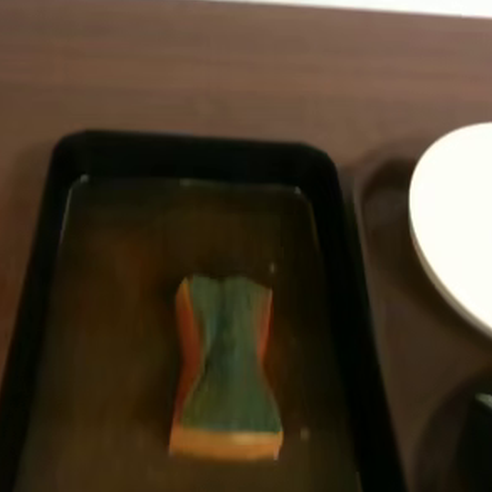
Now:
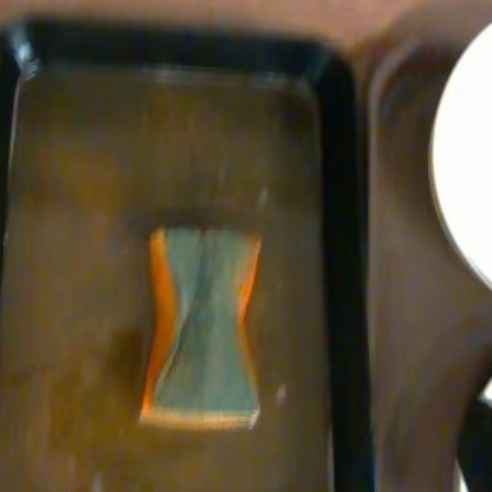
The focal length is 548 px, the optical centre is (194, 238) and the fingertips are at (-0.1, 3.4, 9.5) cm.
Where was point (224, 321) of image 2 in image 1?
[244, 350]
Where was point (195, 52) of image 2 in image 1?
[210, 163]
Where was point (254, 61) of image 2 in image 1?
[258, 172]
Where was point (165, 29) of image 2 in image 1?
[188, 144]
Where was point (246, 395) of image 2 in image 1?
[268, 413]
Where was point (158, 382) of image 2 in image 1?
[185, 403]
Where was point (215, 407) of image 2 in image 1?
[240, 424]
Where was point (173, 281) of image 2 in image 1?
[197, 316]
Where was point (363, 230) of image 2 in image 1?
[362, 284]
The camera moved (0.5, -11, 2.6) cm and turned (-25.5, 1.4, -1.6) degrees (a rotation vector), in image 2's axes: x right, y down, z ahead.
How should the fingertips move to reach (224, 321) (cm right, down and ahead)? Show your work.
Same point in image 1: (244, 350)
Lens distortion: small
With the camera's turn undone = (244, 350) rotated by (25.5, -1.4, 1.6) degrees = (231, 103)
Disparity in y = 103 - 321 = -218 px
Pixels from centre = 103 - 238 = -135 px
Depth = (focal length · move down - pixels from centre · move ahead) / disparity = (548 · (-11) - (-135) · 2.6) / (-218) = (-6028 - (-351)) / (-218) = -5677 / (-218) = 26.0 cm
Right of the camera = (x - centre x) · depth / focal length = (224 - 194) · 26.0 / 548 = 1.4 cm
Down from the camera = (y - centre y) · depth / focal length = (321 - 238) · 26.0 / 548 = 3.9 cm
Offset = (right, down, depth) - fingertips = (1.4, 3.9, 26.0) - (-0.1, 3.4, 9.5) = (1.5, 0.5, 16.5) cm
Between the fingers? no
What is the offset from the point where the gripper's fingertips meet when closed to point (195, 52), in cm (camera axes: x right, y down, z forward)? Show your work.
Same point in image 1: (210, 163)
Lens distortion: small
With the camera's turn undone = (210, 163) rotated by (25.5, -1.4, 1.6) degrees = (204, -121)
Disparity in y = -121 - 52 = -173 px
Pixels from centre = -121 - 238 = -359 px
Depth = (focal length · move down - pixels from centre · move ahead) / disparity = (548 · (-11) - (-359) · 2.6) / (-173) = (-6028 - (-933.4)) / (-173) = -5094.6 / (-173) = 29.4 cm
Right of the camera = (x - centre x) · depth / focal length = (195 - 194) · 29.4 / 548 = 0.1 cm
Down from the camera = (y - centre y) · depth / focal length = (52 - 238) · 29.4 / 548 = -10.0 cm
Offset = (right, down, depth) - fingertips = (0.1, -10.0, 29.4) - (-0.1, 3.4, 9.5) = (0.2, -13.4, 19.9) cm
Between the fingers? no
